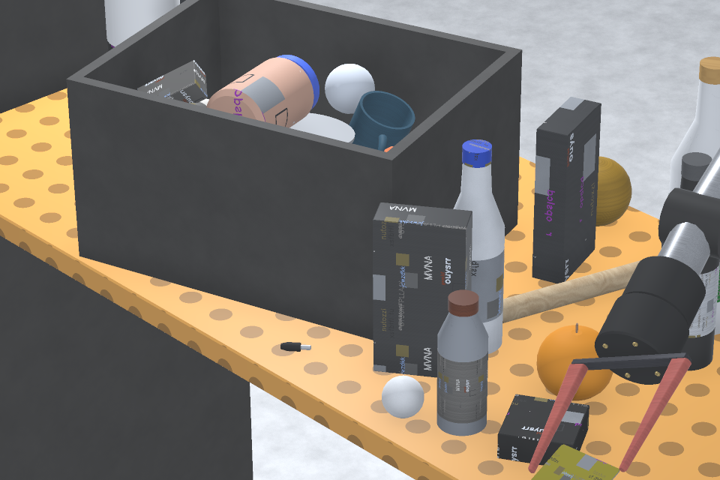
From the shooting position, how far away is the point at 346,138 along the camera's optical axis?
2.711 metres

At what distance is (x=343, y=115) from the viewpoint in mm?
2855

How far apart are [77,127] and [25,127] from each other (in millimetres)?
381

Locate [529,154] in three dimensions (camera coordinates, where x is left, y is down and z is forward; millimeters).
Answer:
(-335, -169, 4873)

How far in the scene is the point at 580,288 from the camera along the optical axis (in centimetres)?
264.8

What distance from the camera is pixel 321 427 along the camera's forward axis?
13.222ft

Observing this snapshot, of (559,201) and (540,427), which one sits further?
(559,201)

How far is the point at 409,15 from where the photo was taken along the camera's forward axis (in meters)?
5.465

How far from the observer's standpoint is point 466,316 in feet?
7.817

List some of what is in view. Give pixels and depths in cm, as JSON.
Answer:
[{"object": "bottle", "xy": [462, 367], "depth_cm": 240.0}, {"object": "jar", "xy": [271, 92], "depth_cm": 263.4}]

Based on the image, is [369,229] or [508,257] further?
[508,257]

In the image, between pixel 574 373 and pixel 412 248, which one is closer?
pixel 574 373

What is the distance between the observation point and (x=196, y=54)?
9.373ft

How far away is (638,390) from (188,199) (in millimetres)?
525

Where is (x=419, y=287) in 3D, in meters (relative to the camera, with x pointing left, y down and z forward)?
(-0.060, 0.048, 2.484)

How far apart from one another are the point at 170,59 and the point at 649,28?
2733 millimetres

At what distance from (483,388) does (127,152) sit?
19.71 inches

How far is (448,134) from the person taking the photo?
2586 millimetres
